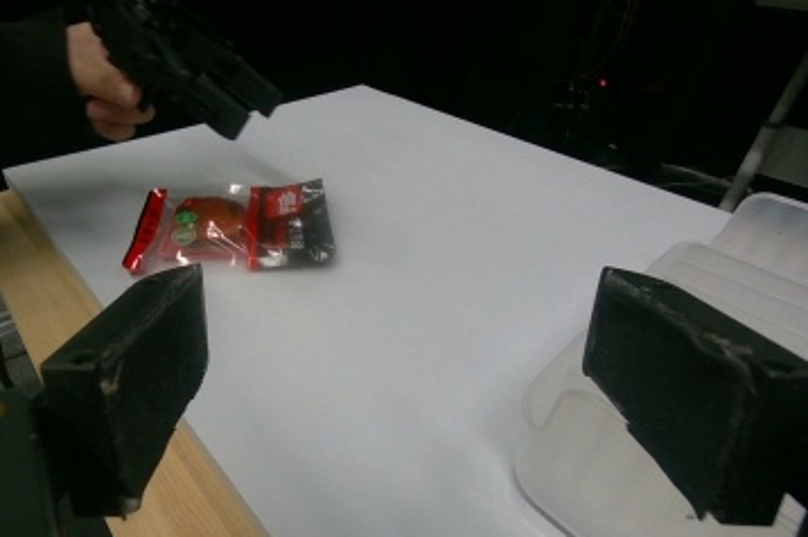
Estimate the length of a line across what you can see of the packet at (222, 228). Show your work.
True span ≈ 15.1 cm
Endpoints: (137, 233), (328, 222)
Apparent span = √((328 − 137)² + (233 − 222)²) = 191 px
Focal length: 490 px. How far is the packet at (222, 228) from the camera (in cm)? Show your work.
Depth = focal length × true span ÷ apparent span = 490 × 15.1 ÷ 191 = 38.7 cm
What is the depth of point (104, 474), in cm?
6.8
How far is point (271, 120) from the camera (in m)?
0.64
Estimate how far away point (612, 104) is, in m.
1.93
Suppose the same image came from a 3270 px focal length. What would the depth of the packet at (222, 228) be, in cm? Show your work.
Depth = focal length × true span ÷ apparent span = 3270 × 15.1 ÷ 191 = 258.5 cm
